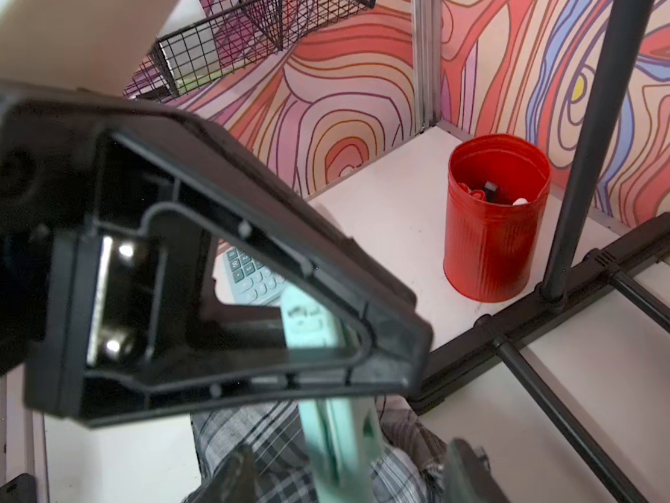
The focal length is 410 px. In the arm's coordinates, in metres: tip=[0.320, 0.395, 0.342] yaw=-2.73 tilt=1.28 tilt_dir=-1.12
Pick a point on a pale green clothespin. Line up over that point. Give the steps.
Pale green clothespin: pixel (339, 471)
Spot straight below the gripper: (358, 468)
Offset right in the picture: about -0.005 m
Offset up in the picture: about 0.000 m
Picture right, in the arm's axes = (cos(yaw), sin(yaw)) = (cos(-2.73), sin(-2.73)) = (-0.916, -0.400)
Picture up, in the arm's axes = (-sin(yaw), cos(yaw)) = (0.400, -0.916)
Move = offset right * picture right + offset up * picture up = -0.005 * (-0.916, -0.400) + 0.000 * (0.400, -0.916) = (0.005, 0.002) m
Goal = tip + move = (0.320, 0.395) + (0.005, 0.002) = (0.325, 0.397) m
Distance to move = sqrt(0.005^2 + 0.002^2) = 0.005 m
Lined up before moving (within 0.02 m)? 0.005 < 0.02, so yes
